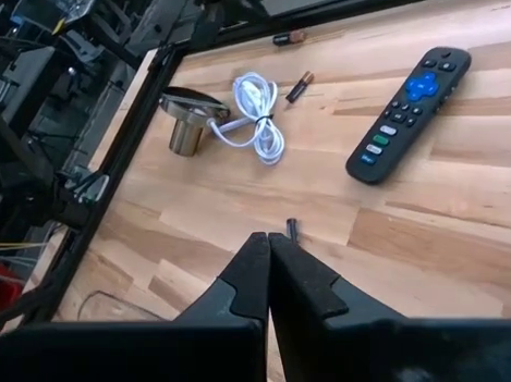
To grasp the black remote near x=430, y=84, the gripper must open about 3.9 centimeters.
